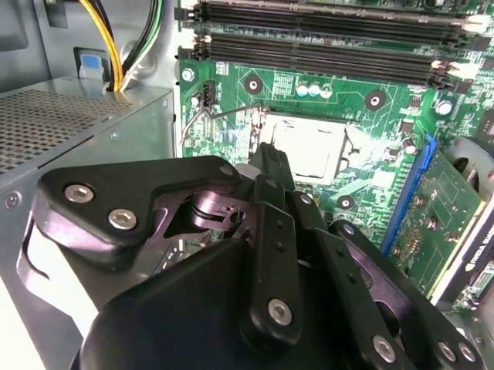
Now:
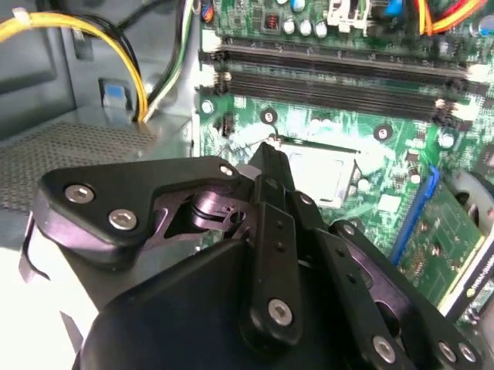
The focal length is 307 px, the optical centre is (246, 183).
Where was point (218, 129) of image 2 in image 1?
[199, 99]
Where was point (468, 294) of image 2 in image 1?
[467, 269]
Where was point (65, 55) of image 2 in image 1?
[37, 21]
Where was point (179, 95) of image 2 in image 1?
[158, 65]
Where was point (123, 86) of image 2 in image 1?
[100, 56]
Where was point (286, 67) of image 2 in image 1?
[271, 28]
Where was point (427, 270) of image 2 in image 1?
[423, 248]
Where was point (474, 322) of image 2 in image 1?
[473, 308]
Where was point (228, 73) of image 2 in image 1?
[208, 37]
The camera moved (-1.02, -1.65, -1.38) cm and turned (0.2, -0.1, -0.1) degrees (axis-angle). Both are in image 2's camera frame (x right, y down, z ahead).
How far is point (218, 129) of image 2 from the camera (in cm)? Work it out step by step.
Same point in image 1: (199, 99)
Lens distortion: small
Without the rotation = (199, 99) rotated by (-0.2, 0.1, 0.1) degrees = (200, 100)
Disparity in y = 100 − 129 = -29 px
Pixels from centre = 100 − 183 = -83 px
Depth = (focal length × move down − pixels from centre × move ahead) / disparity = (307 × (-1.65) − (-83) × (-1.38)) / (-29) = (-506.55 − 114.54) / (-29) = -621.09 / (-29) = 21.4 cm
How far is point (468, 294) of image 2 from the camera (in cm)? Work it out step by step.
Same point in image 1: (467, 269)
Lens distortion: small
Without the rotation = (467, 269) rotated by (-0.2, 0.1, 0.1) degrees = (468, 271)
Disparity in y = 271 − 294 = -23 px
Pixels from centre = 271 − 183 = 88 px
Depth = (focal length × move down − pixels from centre × move ahead) / disparity = (307 × (-1.65) − 88 × (-1.38)) / (-23) = (-506.55 − (-121.44)) / (-23) = -385.11 / (-23) = 16.7 cm
